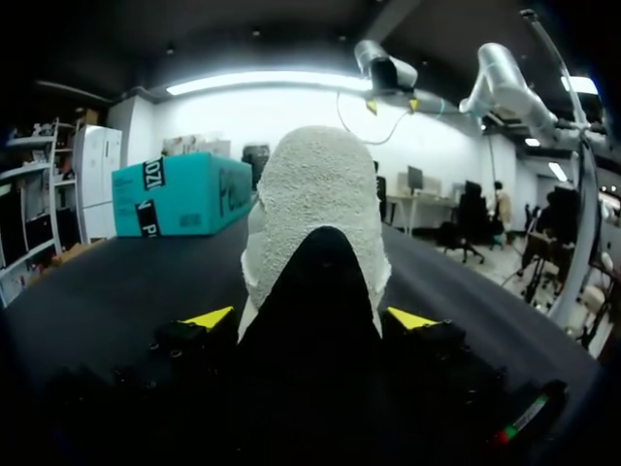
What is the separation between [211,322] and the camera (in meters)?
0.083

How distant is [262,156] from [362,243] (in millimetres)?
2687

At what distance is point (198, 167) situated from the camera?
0.310 meters

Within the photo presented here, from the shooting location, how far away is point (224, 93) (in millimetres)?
2492

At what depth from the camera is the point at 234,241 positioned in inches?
12.91

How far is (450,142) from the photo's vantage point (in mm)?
3058

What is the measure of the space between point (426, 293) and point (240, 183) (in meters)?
0.517

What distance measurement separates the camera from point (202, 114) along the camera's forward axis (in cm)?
253.7

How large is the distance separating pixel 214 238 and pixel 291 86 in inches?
130.06

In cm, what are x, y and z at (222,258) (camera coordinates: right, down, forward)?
(-11.7, 2.6, 25.0)

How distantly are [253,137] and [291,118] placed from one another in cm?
64.2

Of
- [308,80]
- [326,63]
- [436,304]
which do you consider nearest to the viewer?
[436,304]

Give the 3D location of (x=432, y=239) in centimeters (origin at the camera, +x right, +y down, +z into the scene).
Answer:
(209.7, 0.5, 315.3)

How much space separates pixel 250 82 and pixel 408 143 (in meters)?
2.859

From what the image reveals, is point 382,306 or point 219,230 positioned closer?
point 382,306

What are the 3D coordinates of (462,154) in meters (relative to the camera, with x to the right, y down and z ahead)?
(3.101, -1.741, 3.137)

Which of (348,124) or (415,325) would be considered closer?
(415,325)

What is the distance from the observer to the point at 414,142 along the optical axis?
301.0 cm

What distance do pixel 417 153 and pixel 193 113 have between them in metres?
3.923

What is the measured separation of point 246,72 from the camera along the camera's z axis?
6.657 ft

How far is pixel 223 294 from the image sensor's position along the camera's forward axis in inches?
6.57

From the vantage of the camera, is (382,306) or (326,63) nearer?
(382,306)

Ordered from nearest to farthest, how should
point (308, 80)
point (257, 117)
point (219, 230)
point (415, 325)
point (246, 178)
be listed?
point (415, 325) → point (219, 230) → point (246, 178) → point (308, 80) → point (257, 117)
